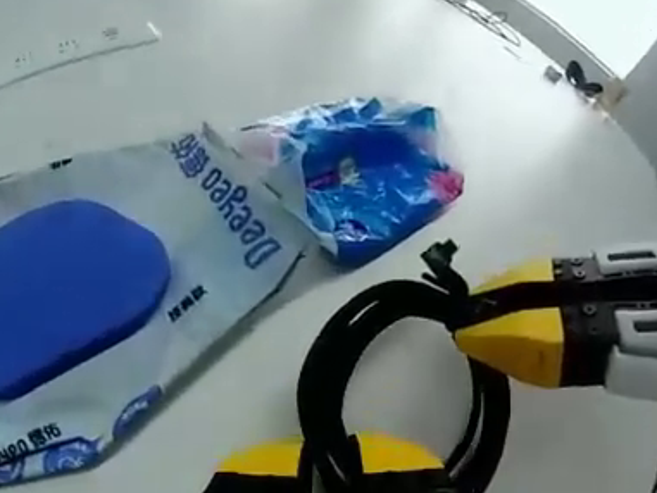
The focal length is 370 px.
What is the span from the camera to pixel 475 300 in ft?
0.499

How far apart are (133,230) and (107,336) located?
0.156ft

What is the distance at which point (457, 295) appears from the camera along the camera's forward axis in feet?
0.501

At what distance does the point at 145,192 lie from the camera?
15.5 centimetres

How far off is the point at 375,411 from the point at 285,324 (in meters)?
0.054

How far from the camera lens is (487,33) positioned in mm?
805

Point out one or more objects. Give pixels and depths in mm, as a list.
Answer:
- blue packet [364, 173]: 211 mm
- white table [285, 21]: 349 mm
- flat pouch [71, 305]: 112 mm

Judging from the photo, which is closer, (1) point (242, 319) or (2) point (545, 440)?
(1) point (242, 319)

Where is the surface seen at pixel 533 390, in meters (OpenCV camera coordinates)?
(0.121, 0.082, 0.176)

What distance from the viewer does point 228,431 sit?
0.387 feet

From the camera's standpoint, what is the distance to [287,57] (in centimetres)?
29.2

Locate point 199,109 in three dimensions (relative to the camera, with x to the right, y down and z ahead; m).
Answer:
(-0.083, -0.090, 0.214)

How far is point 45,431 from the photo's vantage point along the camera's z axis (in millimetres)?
86

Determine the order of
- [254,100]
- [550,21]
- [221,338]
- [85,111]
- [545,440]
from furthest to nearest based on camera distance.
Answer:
[550,21], [254,100], [85,111], [545,440], [221,338]

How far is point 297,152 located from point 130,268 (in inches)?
3.44

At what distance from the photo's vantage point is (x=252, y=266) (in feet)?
0.476

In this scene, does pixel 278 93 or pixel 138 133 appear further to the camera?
pixel 278 93

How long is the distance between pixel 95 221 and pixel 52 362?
0.208 feet
